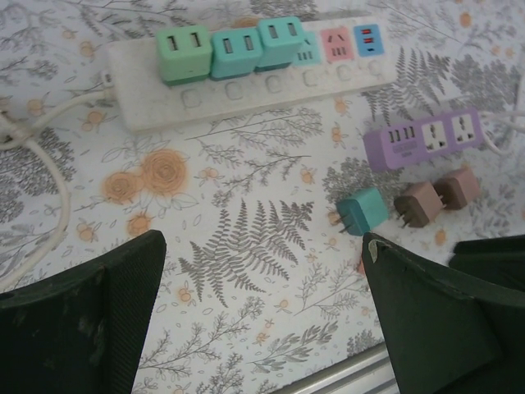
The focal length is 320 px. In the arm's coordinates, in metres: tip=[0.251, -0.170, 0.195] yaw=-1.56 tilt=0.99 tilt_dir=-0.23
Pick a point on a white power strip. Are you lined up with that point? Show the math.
White power strip: at (152, 106)
Spot straight below the gripper: (201, 229)
Gap right in the image: about -0.051 m
Gap up in the image: about 0.108 m
Image right, in the arm's axes = (cos(yaw), sin(yaw)) = (cos(-1.56), sin(-1.56)) = (0.011, -1.000)
Image up, in the arm's axes = (-sin(yaw), cos(yaw)) = (1.000, 0.011)
Move = gap right * image right + gap up * image up = -0.051 * (0.011, -1.000) + 0.108 * (1.000, 0.011) = (0.107, 0.052) m
Target = tip + move = (0.251, -0.170) + (0.107, 0.052) = (0.358, -0.118) m
Length of the move = sqrt(0.107^2 + 0.052^2) = 0.119 m
Lined up (within 0.02 m)? 0.119 >= 0.02, so no
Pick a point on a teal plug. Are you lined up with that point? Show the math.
Teal plug: at (363, 211)
Spot straight below the gripper: (201, 229)
Gap right in the image: about 0.173 m
Gap up in the image: about 0.019 m
Image right, in the arm's axes = (cos(yaw), sin(yaw)) = (cos(-1.56), sin(-1.56)) = (0.011, -1.000)
Image up, in the arm's axes = (-sin(yaw), cos(yaw)) = (1.000, 0.011)
Move = gap right * image right + gap up * image up = 0.173 * (0.011, -1.000) + 0.019 * (1.000, 0.011) = (0.021, -0.173) m
Target = tip + move = (0.251, -0.170) + (0.021, -0.173) = (0.272, -0.343) m
Length of the move = sqrt(0.021^2 + (-0.173)^2) = 0.174 m
Lined up (within 0.02 m)? 0.174 >= 0.02, so no
